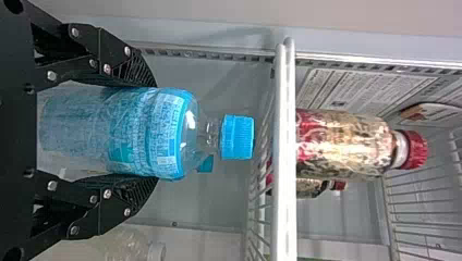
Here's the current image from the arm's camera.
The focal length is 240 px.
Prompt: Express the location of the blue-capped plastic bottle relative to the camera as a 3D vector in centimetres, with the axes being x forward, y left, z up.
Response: (14.8, 6.4, -0.1)

